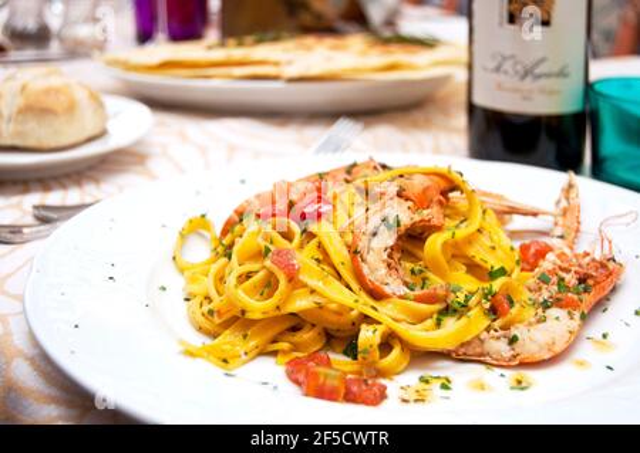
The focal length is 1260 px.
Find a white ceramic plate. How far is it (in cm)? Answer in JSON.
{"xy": [283, 94], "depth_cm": 90.3}
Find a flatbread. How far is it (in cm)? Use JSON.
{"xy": [288, 57], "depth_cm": 93.8}
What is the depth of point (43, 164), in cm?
76.9
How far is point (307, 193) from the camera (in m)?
0.651
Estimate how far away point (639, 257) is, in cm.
64.8
